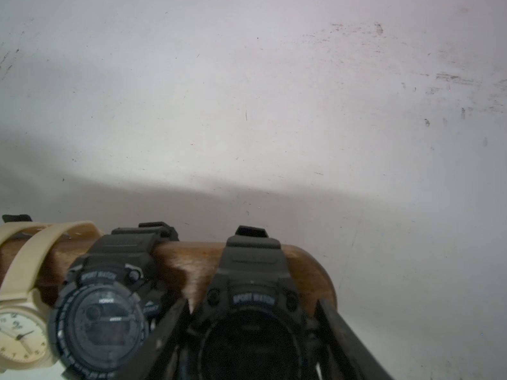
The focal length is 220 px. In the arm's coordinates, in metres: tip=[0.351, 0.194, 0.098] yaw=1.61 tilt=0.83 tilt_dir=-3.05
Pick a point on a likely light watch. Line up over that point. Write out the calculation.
Likely light watch: at (16, 338)
Where the gripper would land: (250, 311)
Error right in the image ≈ -0.109 m
Error up in the image ≈ -0.013 m
Image right, in the arm's axes = (cos(yaw), sin(yaw)) = (cos(1.61), sin(1.61)) = (-0.039, 0.999)
Image up, in the arm's axes = (-sin(yaw), cos(yaw)) = (-0.999, -0.039)
Move = error right × image right + error up × image up = -0.109 × (-0.039, 0.999) + (-0.013) × (-0.999, -0.039) = (0.017, -0.108) m
Goal = tip + move = (0.351, 0.194) + (0.017, -0.108) = (0.368, 0.086) m
Length of the move = √(0.017² + (-0.108)²) = 0.109 m
Lined up before the move (within 0.02 m)? 0.109 ≥ 0.02, so no
